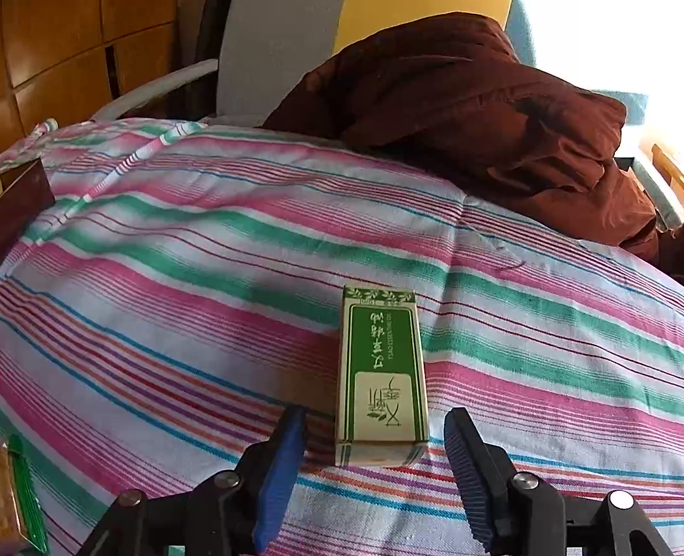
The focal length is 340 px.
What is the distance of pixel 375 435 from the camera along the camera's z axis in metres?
0.091

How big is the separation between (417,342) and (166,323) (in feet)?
0.414

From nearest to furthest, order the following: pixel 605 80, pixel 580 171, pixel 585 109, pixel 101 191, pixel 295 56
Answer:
pixel 585 109 < pixel 580 171 < pixel 101 191 < pixel 605 80 < pixel 295 56

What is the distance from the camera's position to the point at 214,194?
0.780ft

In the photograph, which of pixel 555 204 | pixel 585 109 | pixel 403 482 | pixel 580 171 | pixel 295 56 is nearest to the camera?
pixel 403 482

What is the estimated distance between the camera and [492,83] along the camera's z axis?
181 mm

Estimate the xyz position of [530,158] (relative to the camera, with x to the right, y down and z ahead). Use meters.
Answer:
(0.126, -0.087, 0.199)

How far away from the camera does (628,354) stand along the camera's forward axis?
157 mm

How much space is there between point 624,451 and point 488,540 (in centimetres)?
13.2

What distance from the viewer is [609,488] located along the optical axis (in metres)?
0.101

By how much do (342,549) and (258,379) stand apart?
0.263 feet

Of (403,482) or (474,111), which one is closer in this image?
(403,482)

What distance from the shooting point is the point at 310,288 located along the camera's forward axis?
180 millimetres

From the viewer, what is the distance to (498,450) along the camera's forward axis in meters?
0.084

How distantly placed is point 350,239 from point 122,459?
0.174 meters

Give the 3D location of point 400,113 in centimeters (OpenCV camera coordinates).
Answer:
(3.9, -12.2, 22.7)

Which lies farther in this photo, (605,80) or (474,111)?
(605,80)

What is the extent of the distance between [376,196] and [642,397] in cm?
22.4

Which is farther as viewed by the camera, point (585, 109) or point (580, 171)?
point (580, 171)

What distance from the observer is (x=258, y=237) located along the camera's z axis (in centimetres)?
20.5

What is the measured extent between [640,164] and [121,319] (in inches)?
35.59

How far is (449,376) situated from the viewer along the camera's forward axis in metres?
0.147

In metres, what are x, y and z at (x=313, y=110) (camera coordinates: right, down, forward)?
(-0.033, -0.180, 0.333)
